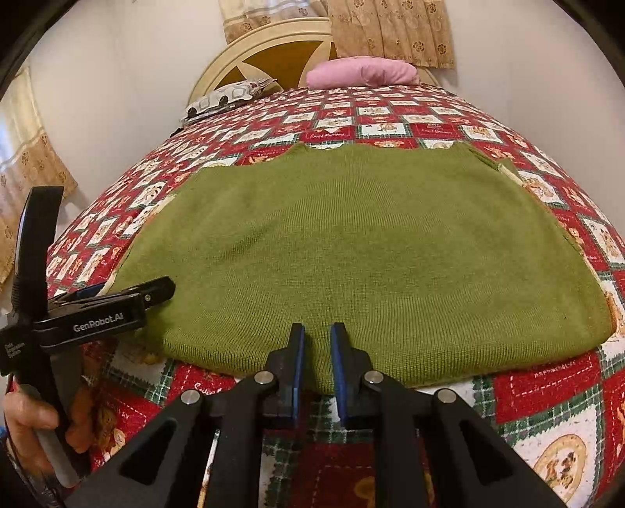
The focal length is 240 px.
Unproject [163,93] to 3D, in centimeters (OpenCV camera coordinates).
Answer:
(-127.6, -148.9, 130.0)

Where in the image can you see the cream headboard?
(270, 47)

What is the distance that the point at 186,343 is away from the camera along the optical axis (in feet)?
0.411

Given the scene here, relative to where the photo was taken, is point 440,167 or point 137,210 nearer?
point 440,167

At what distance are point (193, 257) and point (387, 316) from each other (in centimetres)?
14.7

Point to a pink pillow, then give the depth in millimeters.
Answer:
(359, 72), 807 millimeters

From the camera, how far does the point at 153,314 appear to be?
0.472ft

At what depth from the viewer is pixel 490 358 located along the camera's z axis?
0.085m

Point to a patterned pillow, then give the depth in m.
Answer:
(227, 98), 1.073 m

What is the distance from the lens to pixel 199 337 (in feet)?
0.415

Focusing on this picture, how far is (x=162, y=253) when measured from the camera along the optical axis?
180mm

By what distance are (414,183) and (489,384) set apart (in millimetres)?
169

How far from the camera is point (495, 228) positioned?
0.133m

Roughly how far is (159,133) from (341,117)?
6.685ft

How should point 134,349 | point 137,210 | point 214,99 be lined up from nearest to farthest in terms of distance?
point 134,349 → point 137,210 → point 214,99

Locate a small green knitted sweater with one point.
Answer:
(352, 250)

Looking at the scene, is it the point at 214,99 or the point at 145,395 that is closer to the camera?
the point at 145,395

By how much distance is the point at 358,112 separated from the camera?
47.6 cm

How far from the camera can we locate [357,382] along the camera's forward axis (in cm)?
7.6

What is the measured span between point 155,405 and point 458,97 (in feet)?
4.312

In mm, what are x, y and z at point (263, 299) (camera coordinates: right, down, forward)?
(-30, 17, 137)
